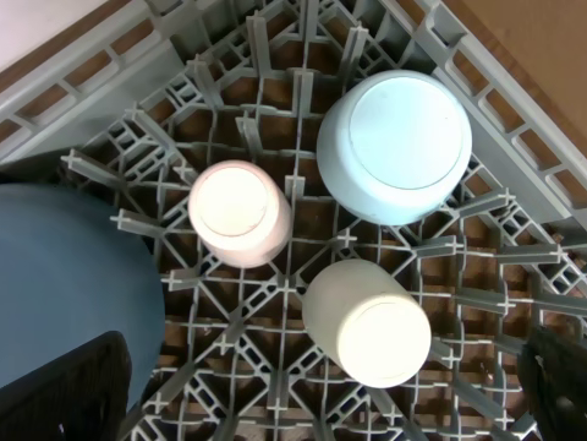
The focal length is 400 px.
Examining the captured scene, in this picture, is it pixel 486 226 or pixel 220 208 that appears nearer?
pixel 220 208

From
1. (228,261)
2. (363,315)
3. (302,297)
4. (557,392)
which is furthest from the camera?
(302,297)

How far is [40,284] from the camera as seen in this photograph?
0.821ft

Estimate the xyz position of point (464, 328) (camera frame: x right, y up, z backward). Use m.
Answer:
(0.153, -0.097, -0.344)

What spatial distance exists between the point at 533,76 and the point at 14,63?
487mm

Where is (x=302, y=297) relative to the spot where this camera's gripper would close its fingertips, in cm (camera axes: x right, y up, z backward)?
(0.3, -3.0, -24.0)

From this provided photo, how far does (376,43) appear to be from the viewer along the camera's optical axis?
14.08 inches

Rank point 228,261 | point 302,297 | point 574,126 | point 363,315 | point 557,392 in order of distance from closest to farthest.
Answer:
1. point 557,392
2. point 363,315
3. point 228,261
4. point 302,297
5. point 574,126

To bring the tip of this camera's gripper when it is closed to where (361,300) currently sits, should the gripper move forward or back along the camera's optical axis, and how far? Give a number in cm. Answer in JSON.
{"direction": "forward", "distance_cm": 13.3}

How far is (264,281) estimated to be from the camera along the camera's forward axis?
1.113 feet

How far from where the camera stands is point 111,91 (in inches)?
12.45

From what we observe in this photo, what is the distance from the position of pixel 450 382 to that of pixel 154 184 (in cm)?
30.3

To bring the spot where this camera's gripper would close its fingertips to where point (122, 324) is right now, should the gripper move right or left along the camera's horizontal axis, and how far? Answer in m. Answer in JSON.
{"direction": "left", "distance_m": 0.114}

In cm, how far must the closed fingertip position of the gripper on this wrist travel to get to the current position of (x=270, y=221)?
16.1

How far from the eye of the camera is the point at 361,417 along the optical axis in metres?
0.33

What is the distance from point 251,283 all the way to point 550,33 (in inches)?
13.13

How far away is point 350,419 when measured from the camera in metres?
0.33

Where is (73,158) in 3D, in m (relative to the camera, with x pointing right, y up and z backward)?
(-0.146, 0.041, -0.274)

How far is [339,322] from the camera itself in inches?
9.14

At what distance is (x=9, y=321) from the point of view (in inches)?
9.77

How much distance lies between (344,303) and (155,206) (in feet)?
0.64

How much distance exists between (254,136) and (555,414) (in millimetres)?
254

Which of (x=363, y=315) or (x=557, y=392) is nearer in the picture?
(x=557, y=392)

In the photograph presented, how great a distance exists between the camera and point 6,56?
365 mm

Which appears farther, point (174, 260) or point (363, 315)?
point (174, 260)

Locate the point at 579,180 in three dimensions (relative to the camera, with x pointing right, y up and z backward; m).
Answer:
(0.206, 0.029, -0.272)

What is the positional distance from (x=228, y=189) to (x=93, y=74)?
0.15 metres
